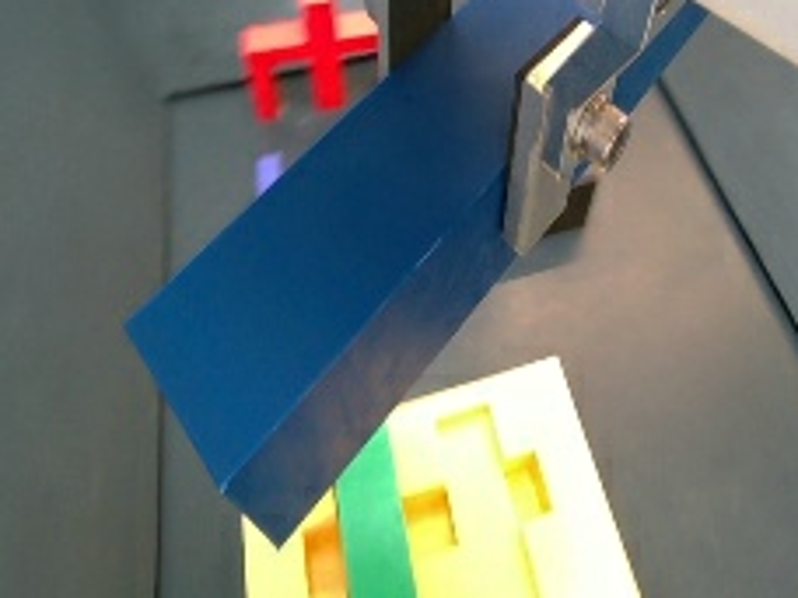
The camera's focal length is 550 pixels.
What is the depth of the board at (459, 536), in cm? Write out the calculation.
True size: about 23.3 cm
Endpoints: (250, 542), (617, 533)
Size in pixels = sqrt((617 - 250)^2 + (542 - 533)^2) = 367 px
Depth = focal length * true size / size in pixels = 550 * 23.3 / 367 = 34.9 cm
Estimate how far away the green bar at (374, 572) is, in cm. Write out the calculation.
True size: about 3.5 cm
Endpoints: (349, 577), (411, 567)
Size in pixels = sqrt((411 - 349)^2 + (577 - 567)^2) = 63 px
Depth = focal length * true size / size in pixels = 550 * 3.5 / 63 = 30.6 cm
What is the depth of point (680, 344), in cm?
47.5
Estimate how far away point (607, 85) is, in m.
0.119
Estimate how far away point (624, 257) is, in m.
0.516
